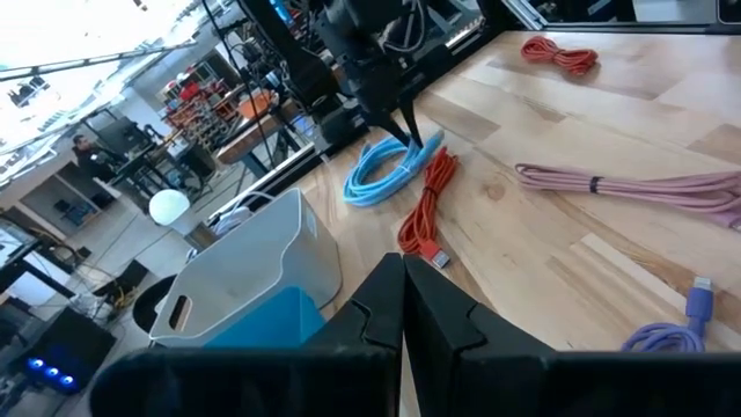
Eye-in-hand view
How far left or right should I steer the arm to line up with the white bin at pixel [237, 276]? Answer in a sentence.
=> The arm's lateral step to align the jaws with the white bin at pixel [237, 276] is 190 millimetres to the left.
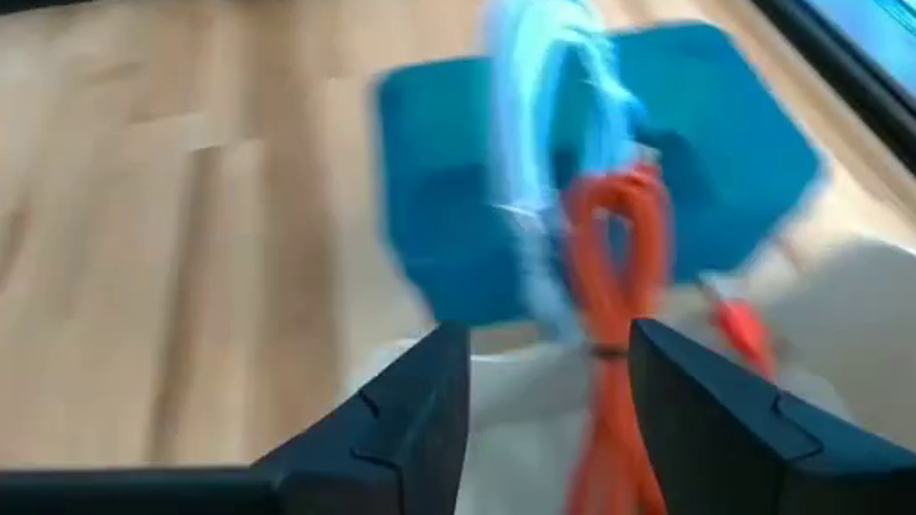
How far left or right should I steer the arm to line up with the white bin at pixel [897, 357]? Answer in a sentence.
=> The arm's lateral step to align the jaws with the white bin at pixel [897, 357] is 131 millimetres to the right.
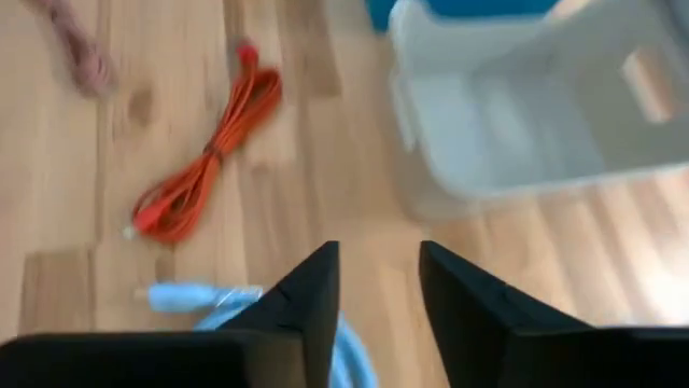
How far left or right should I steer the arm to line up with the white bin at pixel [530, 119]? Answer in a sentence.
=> The arm's lateral step to align the jaws with the white bin at pixel [530, 119] is 142 millimetres to the right.
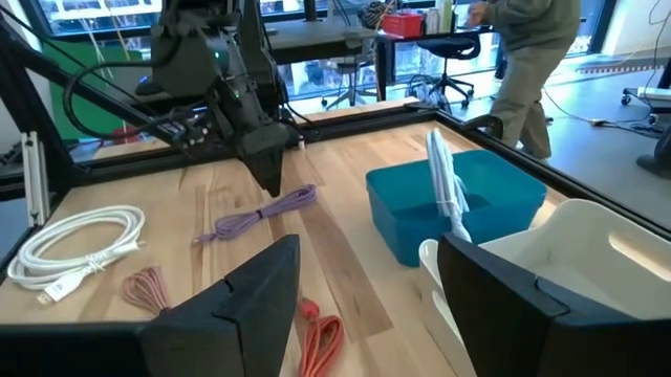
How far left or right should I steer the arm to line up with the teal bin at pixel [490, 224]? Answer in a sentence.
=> The arm's lateral step to align the jaws with the teal bin at pixel [490, 224] is 151 millimetres to the right.
